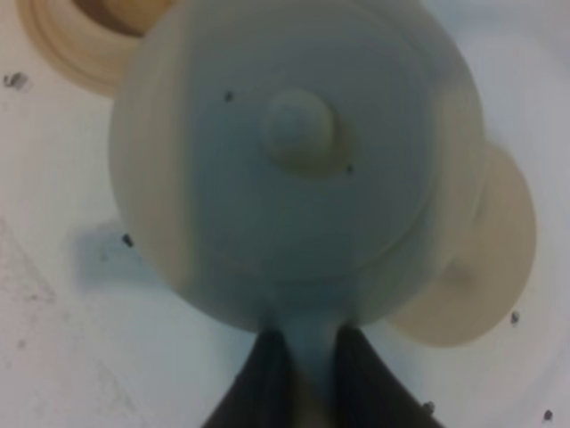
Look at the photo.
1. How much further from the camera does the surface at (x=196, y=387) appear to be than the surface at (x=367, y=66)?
91 millimeters
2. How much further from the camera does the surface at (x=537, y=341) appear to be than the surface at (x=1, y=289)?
123 millimeters
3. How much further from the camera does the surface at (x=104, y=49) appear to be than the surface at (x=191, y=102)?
38 millimeters
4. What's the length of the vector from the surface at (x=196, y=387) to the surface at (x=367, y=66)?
160 millimeters
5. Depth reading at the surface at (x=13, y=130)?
202 millimeters
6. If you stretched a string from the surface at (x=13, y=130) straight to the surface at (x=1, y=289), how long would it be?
59 millimeters
